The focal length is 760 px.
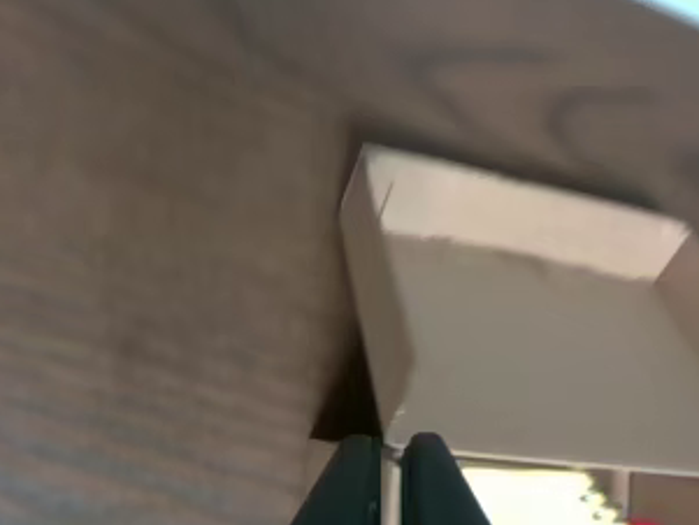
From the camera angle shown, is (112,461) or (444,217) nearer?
(112,461)

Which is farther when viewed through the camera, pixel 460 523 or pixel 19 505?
pixel 19 505

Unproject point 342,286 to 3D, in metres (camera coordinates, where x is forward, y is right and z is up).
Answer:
(0.376, -0.003, -0.012)

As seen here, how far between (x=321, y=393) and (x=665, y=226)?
20.8cm

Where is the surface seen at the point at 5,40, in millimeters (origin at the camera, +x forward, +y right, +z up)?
(336, -153, 99)

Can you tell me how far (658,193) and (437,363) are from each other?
22.7 cm

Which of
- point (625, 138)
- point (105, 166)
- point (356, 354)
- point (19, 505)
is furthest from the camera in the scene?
point (625, 138)

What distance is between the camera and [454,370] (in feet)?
1.025

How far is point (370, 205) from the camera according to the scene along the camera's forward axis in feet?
1.132

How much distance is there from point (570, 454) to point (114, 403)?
7.50 inches

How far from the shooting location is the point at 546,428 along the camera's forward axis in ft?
0.990

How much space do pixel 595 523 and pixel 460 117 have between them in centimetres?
21.9

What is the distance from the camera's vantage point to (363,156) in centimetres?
35.8

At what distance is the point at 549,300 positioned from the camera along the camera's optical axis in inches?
14.76

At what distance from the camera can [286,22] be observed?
38.5cm

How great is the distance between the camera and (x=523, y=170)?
423mm

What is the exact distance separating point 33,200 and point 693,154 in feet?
1.269

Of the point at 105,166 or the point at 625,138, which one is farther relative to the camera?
the point at 625,138

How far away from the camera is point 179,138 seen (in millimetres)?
357

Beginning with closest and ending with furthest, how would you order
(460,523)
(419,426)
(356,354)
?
(460,523), (419,426), (356,354)

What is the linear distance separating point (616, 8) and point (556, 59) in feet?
0.218

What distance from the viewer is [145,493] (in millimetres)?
333

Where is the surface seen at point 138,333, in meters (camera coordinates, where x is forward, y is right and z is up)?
(0.340, -0.092, -0.031)
